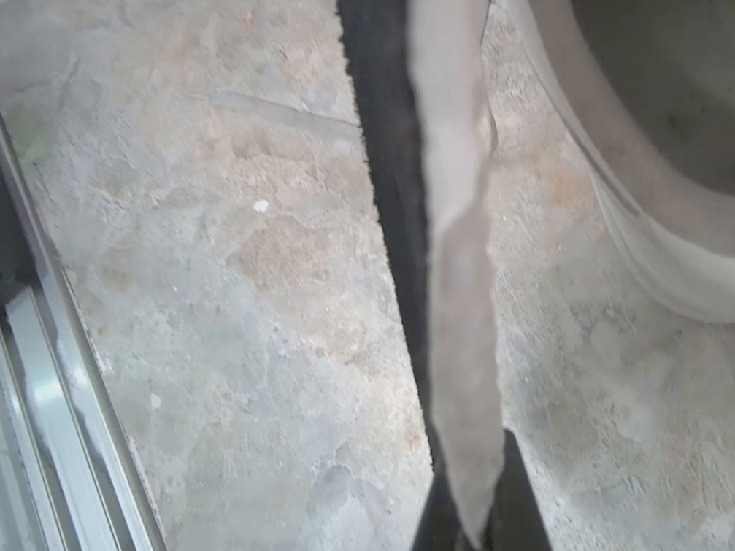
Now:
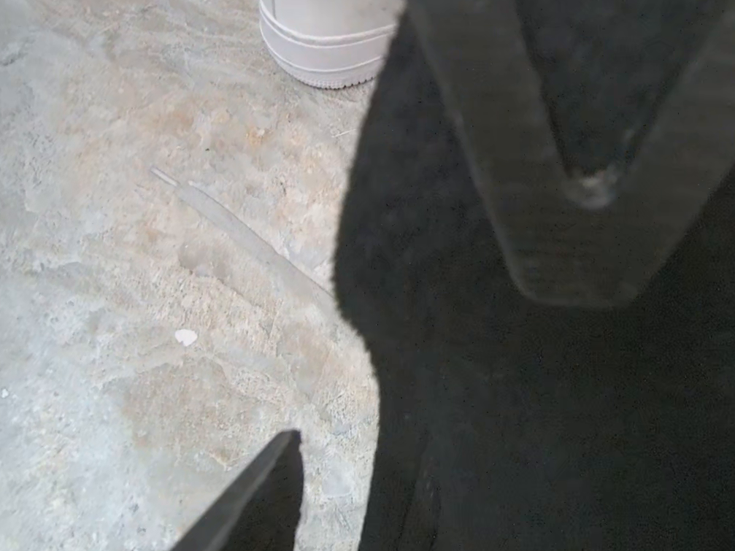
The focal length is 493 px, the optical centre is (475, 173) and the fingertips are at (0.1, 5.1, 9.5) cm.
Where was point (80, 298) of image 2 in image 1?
[187, 210]
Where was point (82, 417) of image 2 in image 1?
[222, 285]
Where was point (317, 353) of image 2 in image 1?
[356, 175]
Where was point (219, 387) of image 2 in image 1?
[297, 231]
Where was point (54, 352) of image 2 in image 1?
[189, 252]
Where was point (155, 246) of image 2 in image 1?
[215, 151]
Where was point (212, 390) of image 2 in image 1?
[292, 235]
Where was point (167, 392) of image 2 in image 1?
[265, 249]
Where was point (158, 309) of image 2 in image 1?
[235, 195]
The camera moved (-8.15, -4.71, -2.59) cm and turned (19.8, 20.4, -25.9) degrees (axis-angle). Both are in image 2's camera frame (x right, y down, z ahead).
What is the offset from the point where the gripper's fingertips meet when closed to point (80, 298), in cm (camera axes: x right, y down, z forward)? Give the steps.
Same point in image 1: (187, 210)
Lens distortion: small
With the camera's turn undone = (187, 210) rotated by (-19.8, -20.4, 25.9) degrees = (-173, 192)
Parallax in x = -173 − 80 = -253 px
Pixels from centre = -173 − 475 = -648 px
Depth = (focal length × move right − pixels from centre × move ahead) / parallax = (493 × (-8.15) − (-648) × (-2.59)) / (-253) = (-4017.95 − 1678.32) / (-253) = -5696.27 / (-253) = 22.5 cm
Right of the camera ≈ -18.0 cm
Down from the camera ≈ 5.3 cm
From the fingertips = (right, down, depth) − fingertips = (-18.0, 5.3, 22.5) − (0.1, 5.1, 9.5) = (-18.1, 0.2, 13.0) cm
Between the fingers? no
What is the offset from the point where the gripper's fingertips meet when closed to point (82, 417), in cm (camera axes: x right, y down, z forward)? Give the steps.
Same point in image 1: (222, 285)
Lens distortion: small
With the camera's turn undone = (222, 285) rotated by (-19.8, -20.4, 25.9) degrees = (-210, 314)
Parallax in x = -210 − 82 = -292 px
Pixels from centre = -210 − 475 = -685 px
Depth = (focal length × move right − pixels from centre × move ahead) / parallax = (493 × (-8.15) − (-685) × (-2.59)) / (-292) = (-4017.95 − 1774.15) / (-292) = -5792.1 / (-292) = 19.8 cm
Right of the camera ≈ -15.8 cm
Down from the camera ≈ 9.1 cm
From the fingertips = (right, down, depth) − fingertips = (-15.8, 9.1, 19.8) − (0.1, 5.1, 9.5) = (-15.9, 4.0, 10.3) cm
Between the fingers? no
